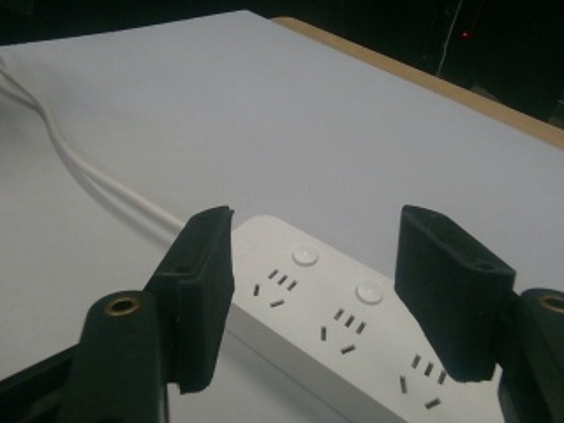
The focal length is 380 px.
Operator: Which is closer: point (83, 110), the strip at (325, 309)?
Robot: strip at (325, 309)
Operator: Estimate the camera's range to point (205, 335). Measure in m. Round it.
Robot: 0.07
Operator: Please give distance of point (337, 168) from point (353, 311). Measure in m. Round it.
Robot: 0.17
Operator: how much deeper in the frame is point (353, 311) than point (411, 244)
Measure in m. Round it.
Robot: 0.11
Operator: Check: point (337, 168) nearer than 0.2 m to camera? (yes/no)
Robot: no
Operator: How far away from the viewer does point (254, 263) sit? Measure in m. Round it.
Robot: 0.22
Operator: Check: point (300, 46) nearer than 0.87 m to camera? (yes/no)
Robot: yes
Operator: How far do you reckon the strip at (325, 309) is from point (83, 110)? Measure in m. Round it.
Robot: 0.33
